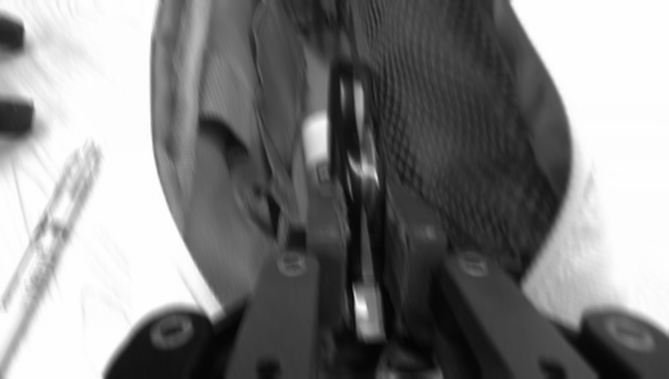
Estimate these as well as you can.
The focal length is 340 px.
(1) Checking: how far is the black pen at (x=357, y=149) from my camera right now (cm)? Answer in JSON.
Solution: {"result_cm": 9.3}
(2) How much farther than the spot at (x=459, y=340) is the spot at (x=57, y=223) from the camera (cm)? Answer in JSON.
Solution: {"result_cm": 11.1}
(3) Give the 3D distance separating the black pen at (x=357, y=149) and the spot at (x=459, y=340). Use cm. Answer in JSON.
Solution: {"result_cm": 5.2}
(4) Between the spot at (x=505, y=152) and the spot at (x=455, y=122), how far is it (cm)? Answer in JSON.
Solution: {"result_cm": 2.3}
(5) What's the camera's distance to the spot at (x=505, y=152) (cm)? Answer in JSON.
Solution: {"result_cm": 8.7}
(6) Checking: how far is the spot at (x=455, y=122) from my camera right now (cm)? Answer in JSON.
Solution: {"result_cm": 10.6}
